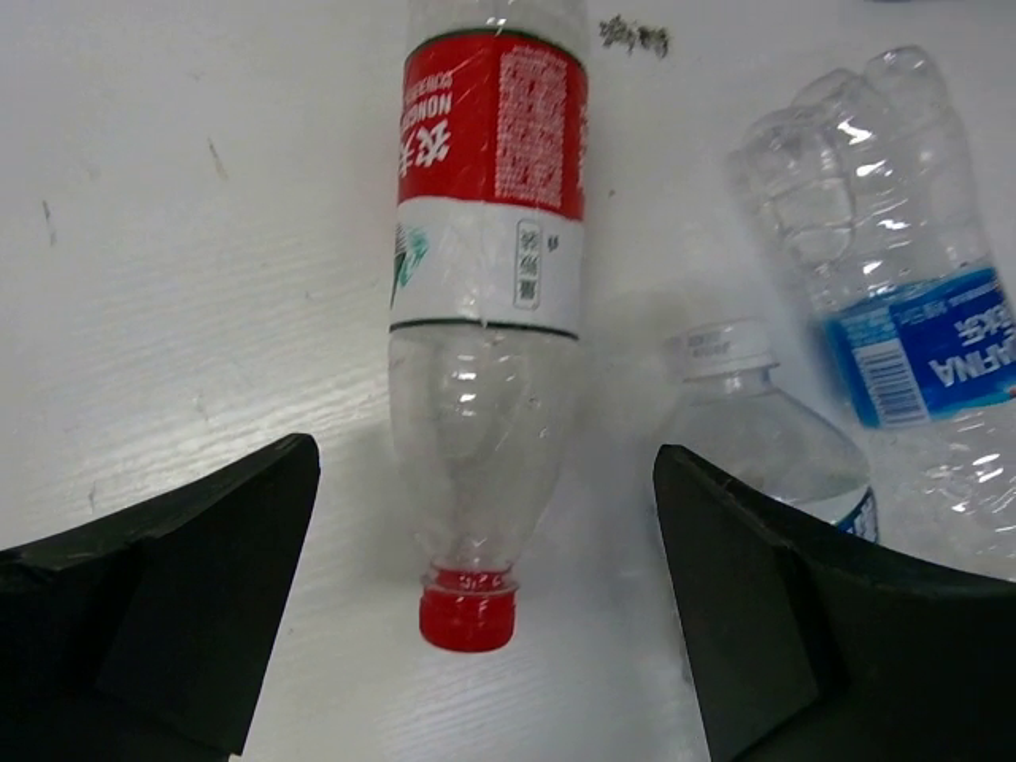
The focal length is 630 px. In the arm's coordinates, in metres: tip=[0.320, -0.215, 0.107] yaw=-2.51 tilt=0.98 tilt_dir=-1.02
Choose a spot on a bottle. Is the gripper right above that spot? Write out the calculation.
Bottle: pixel (484, 356)
Where the gripper would land: (471, 454)
Error right in the picture: about 0.002 m
Error up in the picture: about 0.028 m
Picture right, in the arm's axes = (cos(yaw), sin(yaw)) = (cos(-2.51), sin(-2.51)) = (-0.807, -0.590)
Picture up, in the arm's axes = (-sin(yaw), cos(yaw)) = (0.590, -0.807)
Move = error right * picture right + error up * picture up = 0.002 * (-0.807, -0.590) + 0.028 * (0.590, -0.807) = (0.015, -0.024) m
Target = tip + move = (0.320, -0.215) + (0.015, -0.024) = (0.335, -0.239) m
Length of the move = sqrt(0.015^2 + (-0.024)^2) = 0.028 m
Lined up (within 0.02 m)? 0.028 >= 0.02, so no
